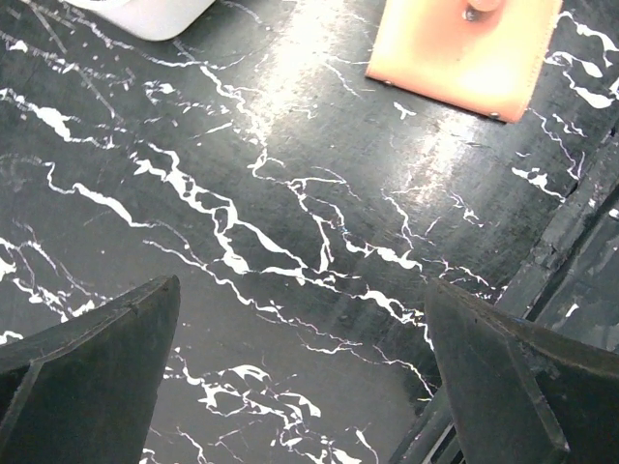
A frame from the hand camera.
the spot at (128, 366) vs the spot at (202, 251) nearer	the spot at (128, 366)
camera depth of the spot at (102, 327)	9.5 cm
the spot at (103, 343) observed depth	9.4 cm
